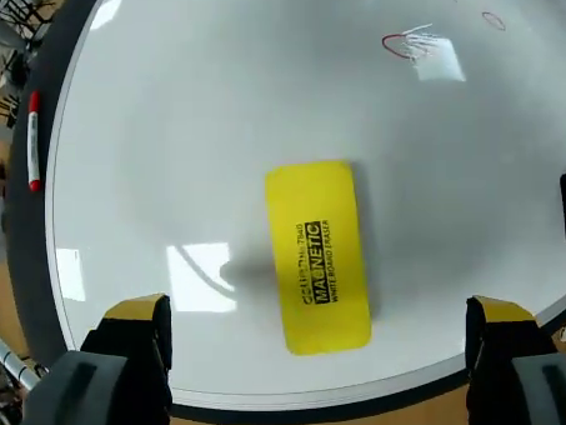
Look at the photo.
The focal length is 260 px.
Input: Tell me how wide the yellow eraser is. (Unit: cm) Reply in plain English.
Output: The estimated width of the yellow eraser is 4.7cm.
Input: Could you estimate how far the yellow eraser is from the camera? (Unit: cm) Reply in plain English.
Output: Relative to the camera, the yellow eraser sits at a depth of 14.1cm.
